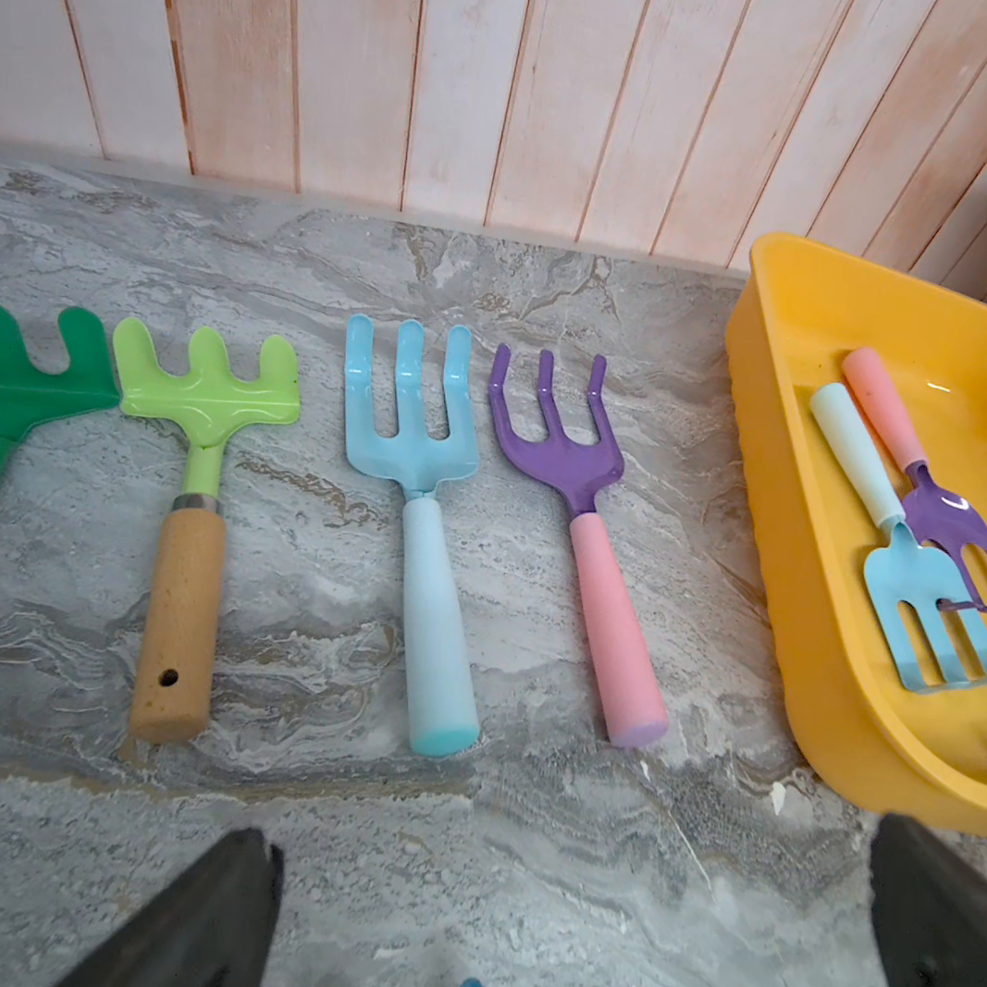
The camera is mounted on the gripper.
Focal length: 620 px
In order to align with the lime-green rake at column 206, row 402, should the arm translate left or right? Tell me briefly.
Left, that's it.
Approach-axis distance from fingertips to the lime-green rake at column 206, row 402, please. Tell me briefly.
About 0.206 m along the axis.
